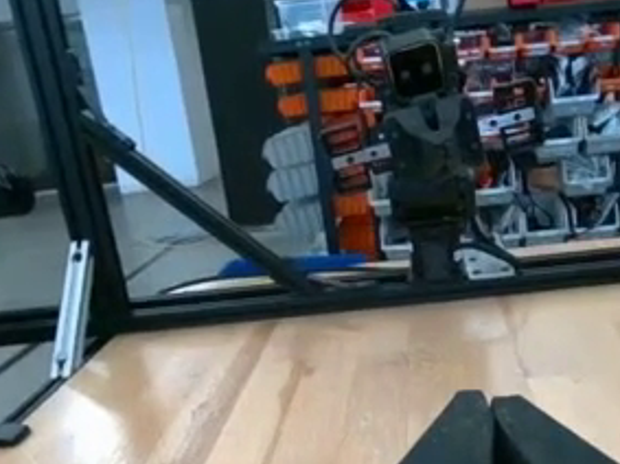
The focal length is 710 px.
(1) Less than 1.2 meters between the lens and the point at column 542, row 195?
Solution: No.
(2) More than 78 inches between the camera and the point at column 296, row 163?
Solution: Yes.
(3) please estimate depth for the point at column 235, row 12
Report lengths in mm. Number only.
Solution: 3652
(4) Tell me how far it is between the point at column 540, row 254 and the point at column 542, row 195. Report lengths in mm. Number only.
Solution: 1556
